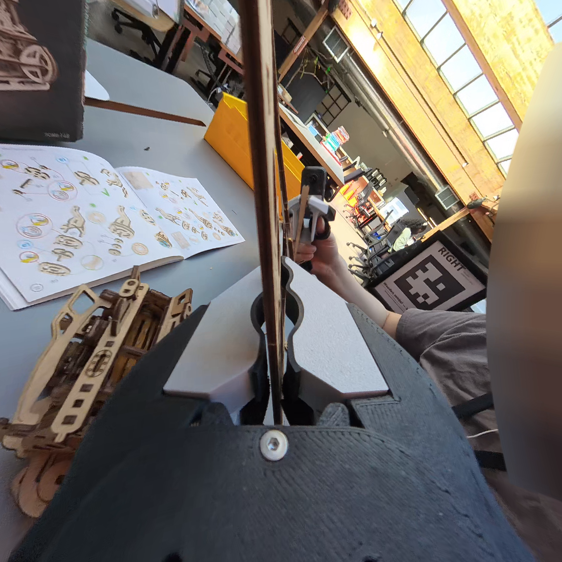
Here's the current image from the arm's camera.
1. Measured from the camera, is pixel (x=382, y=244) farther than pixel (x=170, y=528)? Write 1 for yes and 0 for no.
1
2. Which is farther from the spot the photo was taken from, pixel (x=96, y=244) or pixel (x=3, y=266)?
pixel (x=96, y=244)
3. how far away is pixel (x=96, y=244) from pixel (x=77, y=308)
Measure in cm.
5.9 centimeters
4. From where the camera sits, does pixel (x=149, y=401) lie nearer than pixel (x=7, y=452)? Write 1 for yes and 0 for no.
1
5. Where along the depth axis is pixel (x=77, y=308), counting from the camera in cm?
18.2 centimeters
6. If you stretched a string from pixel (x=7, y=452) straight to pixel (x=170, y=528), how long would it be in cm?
15.7 centimeters
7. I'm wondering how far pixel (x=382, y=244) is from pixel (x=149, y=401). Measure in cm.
396.4 centimeters
